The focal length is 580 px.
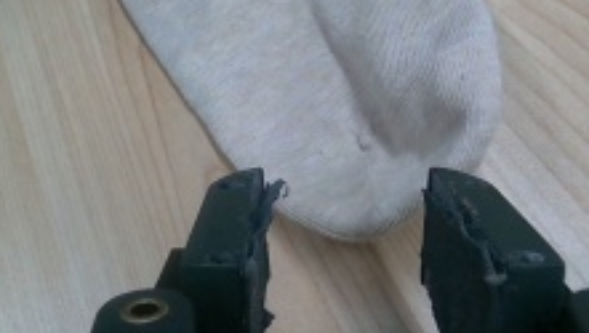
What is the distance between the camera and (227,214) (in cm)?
8.7

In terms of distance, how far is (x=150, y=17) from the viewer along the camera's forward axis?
0.188 metres

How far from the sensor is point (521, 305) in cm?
7.1

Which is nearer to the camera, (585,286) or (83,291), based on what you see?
(585,286)

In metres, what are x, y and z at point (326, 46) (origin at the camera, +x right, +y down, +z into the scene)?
(0.009, -0.034, 0.167)

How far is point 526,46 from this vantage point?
16.1cm

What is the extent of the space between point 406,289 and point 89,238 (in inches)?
3.31

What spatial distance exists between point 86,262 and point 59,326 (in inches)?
0.68

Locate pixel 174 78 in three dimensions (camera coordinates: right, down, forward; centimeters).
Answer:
(-3.6, -2.6, 17.5)

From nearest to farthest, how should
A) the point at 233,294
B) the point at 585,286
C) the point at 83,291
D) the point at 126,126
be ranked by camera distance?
the point at 233,294 → the point at 585,286 → the point at 83,291 → the point at 126,126

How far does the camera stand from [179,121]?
0.169 m

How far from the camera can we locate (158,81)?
0.178m

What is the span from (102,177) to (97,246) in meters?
0.021

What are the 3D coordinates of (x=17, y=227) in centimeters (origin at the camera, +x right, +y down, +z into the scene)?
(-7.7, 1.7, 16.0)

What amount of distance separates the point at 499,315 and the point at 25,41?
0.601ft

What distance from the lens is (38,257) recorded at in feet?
0.506

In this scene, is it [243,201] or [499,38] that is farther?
[499,38]

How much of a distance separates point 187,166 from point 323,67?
0.047m

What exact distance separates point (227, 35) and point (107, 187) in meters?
0.057

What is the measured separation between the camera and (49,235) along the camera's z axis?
157 mm

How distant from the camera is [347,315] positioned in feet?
0.431

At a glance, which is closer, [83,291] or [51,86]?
[83,291]

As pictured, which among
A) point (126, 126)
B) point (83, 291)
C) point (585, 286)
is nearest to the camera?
point (585, 286)
